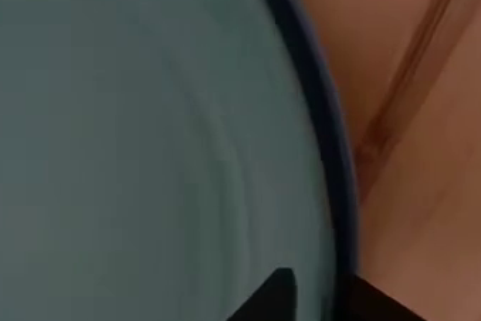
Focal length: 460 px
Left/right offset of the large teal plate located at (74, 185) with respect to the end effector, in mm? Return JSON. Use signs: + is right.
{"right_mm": -83}
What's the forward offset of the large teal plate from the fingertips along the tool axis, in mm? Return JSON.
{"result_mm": 59}
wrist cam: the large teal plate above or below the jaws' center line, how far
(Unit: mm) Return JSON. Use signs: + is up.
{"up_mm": 10}
